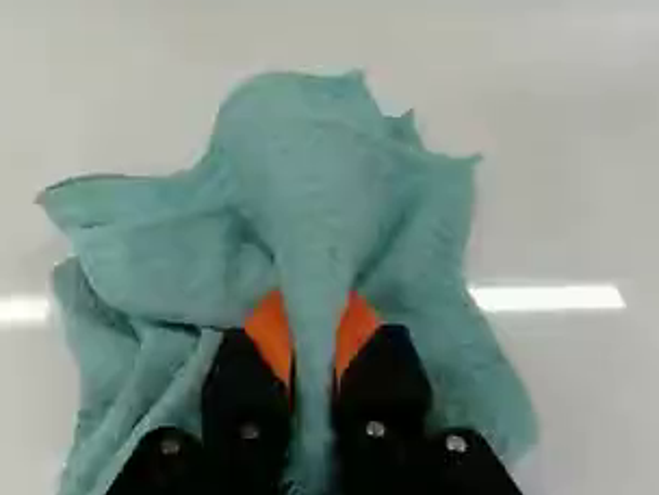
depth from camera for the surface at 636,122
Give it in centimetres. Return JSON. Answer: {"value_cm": 27.9}
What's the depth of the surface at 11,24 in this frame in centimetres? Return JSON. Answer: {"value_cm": 29.6}
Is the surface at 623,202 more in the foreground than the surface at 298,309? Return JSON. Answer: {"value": false}
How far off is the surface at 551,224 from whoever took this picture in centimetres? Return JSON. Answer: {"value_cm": 24.8}
